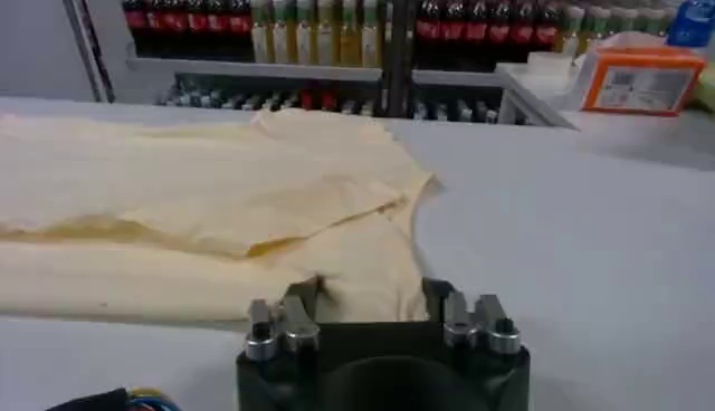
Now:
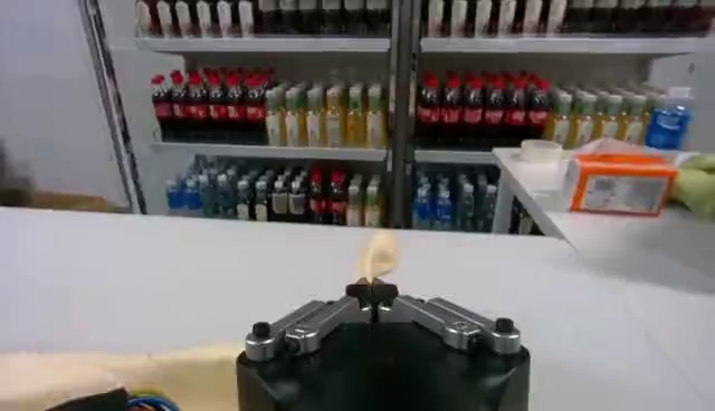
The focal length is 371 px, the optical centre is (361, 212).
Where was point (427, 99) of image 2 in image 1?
[427, 13]
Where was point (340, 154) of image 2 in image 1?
[332, 74]
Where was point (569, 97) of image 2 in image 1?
[580, 12]
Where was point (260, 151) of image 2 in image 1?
[246, 68]
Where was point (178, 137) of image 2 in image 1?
[155, 52]
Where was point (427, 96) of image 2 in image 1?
[427, 10]
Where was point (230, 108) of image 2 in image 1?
[212, 19]
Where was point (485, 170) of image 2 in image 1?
[485, 98]
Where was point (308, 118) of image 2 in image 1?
[298, 31]
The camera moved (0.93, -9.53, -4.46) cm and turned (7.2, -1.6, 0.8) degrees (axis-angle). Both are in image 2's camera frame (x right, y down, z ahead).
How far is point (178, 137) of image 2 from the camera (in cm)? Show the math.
In image 1: (155, 52)
Lens distortion: small
Corrected for the turn = (155, 52) rotated by (-7.2, 1.6, -0.8) degrees = (175, 109)
Parallax in y = 109 − 137 = -28 px
Pixels from centre = 109 − 212 = -103 px
Depth = (focal length × move down − pixels from centre × move ahead) ÷ parallax = (371 × (-9.53) − (-103) × (-4.46)) ÷ (-28) = (-3535.63 − 459.38) ÷ (-28) = -3995.01 ÷ (-28) = 142.7 cm
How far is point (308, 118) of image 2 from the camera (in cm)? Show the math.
In image 1: (298, 31)
Lens distortion: small
Corrected for the turn = (298, 31) rotated by (-7.2, 1.6, -0.8) degrees = (309, 87)
Parallax in y = 87 − 118 = -31 px
Pixels from centre = 87 − 212 = -125 px
Depth = (focal length × move down − pixels from centre × move ahead) ÷ parallax = (371 × (-9.53) − (-125) × (-4.46)) ÷ (-31) = (-3535.63 − 557.5) ÷ (-31) = -4093.13 ÷ (-31) = 132.0 cm
